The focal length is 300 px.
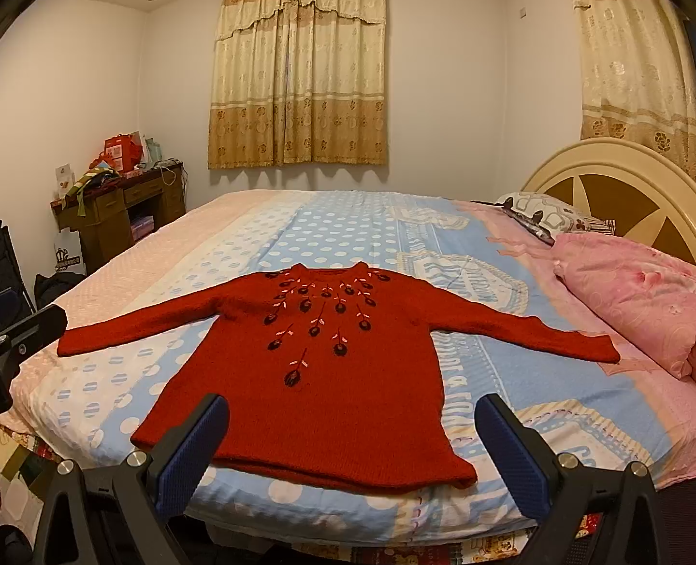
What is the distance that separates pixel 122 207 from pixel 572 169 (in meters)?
2.758

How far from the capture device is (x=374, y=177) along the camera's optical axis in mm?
2324

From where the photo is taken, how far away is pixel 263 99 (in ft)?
6.588

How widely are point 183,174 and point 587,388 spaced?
3.025m

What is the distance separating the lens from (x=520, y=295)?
24.11 inches

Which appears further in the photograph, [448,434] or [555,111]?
[555,111]

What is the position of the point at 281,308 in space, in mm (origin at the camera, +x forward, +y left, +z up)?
(519, 119, -46)

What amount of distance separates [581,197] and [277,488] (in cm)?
160.1

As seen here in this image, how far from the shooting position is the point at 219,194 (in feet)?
8.078

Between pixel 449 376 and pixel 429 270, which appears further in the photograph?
pixel 429 270

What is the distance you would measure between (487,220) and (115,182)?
2233mm

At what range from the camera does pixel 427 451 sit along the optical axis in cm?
23.7

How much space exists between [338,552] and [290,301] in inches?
16.21

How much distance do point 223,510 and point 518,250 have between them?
1010mm

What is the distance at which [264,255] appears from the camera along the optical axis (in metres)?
0.768

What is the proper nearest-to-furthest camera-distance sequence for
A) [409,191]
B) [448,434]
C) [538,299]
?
[448,434] < [538,299] < [409,191]

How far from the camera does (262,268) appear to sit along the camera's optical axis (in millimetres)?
699

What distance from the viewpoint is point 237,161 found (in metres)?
2.260

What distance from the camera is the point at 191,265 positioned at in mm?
725

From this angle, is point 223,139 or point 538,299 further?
point 223,139

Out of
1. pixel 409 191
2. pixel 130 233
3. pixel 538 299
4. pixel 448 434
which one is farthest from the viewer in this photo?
pixel 409 191

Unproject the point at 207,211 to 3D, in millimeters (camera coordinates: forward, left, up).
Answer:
(1212, 629, 332)

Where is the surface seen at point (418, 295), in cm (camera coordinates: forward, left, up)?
(57.8, -13.9, -2.4)
